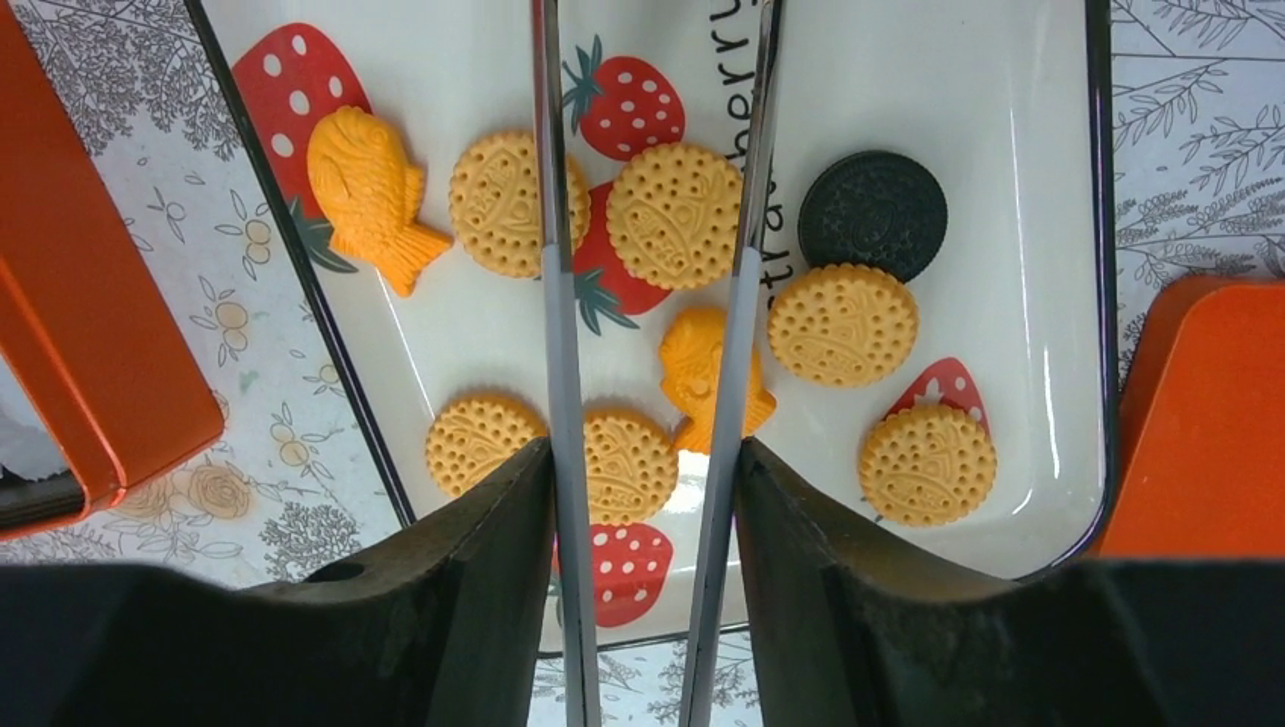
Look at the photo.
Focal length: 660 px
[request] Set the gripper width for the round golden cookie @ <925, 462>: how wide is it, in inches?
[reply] Measured across, the round golden cookie @ <925, 462> comes to 1.9 inches.
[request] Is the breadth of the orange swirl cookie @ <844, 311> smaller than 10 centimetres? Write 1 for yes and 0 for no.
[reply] 1
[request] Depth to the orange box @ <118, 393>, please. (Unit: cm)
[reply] Measured from the camera, the orange box @ <118, 393> is 22.6 centimetres away.
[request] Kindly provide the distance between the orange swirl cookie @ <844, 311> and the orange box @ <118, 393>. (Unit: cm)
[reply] In the real scene, the orange swirl cookie @ <844, 311> and the orange box @ <118, 393> are separated by 25.0 centimetres, point to point.
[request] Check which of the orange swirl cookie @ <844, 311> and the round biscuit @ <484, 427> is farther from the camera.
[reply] When the orange swirl cookie @ <844, 311> and the round biscuit @ <484, 427> are compared by camera distance, the farther is the round biscuit.
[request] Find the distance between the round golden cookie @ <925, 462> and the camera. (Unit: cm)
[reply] From the lens, the round golden cookie @ <925, 462> is about 23.8 centimetres away.
